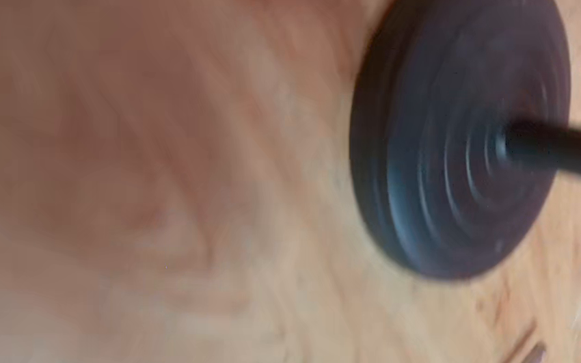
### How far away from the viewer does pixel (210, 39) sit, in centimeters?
~12.0 cm.

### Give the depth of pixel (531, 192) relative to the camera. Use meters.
~0.179 m.

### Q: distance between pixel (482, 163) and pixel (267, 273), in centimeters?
~8.3 cm.

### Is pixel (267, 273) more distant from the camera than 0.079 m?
Yes.

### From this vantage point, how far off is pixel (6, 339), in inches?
~4.4 in.

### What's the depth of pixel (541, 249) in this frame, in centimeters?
~23.0 cm.

